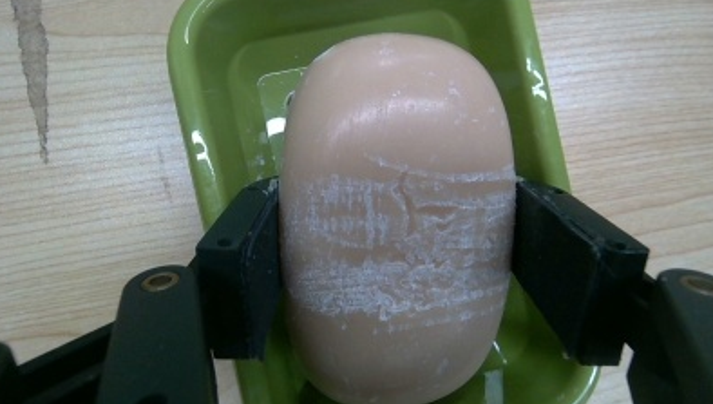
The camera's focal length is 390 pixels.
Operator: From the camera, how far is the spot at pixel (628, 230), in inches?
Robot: 5.5 inches
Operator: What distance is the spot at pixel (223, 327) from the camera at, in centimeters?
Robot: 7.0 centimeters
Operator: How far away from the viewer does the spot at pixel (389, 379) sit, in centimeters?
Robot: 7.7 centimeters
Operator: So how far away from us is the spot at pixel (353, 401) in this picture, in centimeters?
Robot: 8.2 centimeters
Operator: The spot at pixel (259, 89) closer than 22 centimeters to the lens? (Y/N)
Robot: Y
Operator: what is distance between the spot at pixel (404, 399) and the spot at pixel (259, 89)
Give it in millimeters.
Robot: 96 millimeters
